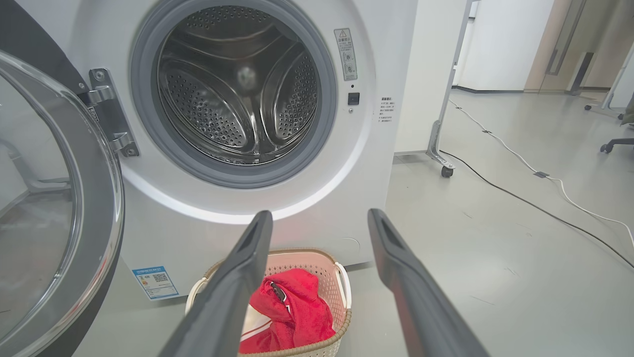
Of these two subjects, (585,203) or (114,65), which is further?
(585,203)

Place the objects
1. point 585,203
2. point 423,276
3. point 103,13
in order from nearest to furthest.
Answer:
point 423,276, point 103,13, point 585,203

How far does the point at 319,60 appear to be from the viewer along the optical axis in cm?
39.1

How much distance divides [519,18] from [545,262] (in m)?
2.929

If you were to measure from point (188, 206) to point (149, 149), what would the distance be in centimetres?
12.6

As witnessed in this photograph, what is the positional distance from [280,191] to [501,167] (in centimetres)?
124.1

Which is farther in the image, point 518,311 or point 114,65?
point 518,311

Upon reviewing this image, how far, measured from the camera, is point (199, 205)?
47.8 cm

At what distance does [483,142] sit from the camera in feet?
4.943

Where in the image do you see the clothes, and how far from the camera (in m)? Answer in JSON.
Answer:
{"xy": [296, 313], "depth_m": 0.408}

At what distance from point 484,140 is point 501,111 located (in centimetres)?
96.3

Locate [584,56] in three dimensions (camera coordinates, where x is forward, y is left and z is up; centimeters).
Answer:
(271.7, -323.4, 147.3)

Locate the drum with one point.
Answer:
(241, 93)

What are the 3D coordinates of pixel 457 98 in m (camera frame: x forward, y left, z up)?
(2.624, -1.537, 0.873)

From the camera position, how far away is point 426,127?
3.818 feet

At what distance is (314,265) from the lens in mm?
544

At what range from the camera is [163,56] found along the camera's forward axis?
13.87 inches

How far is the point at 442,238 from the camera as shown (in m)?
0.780

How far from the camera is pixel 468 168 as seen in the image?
1211mm
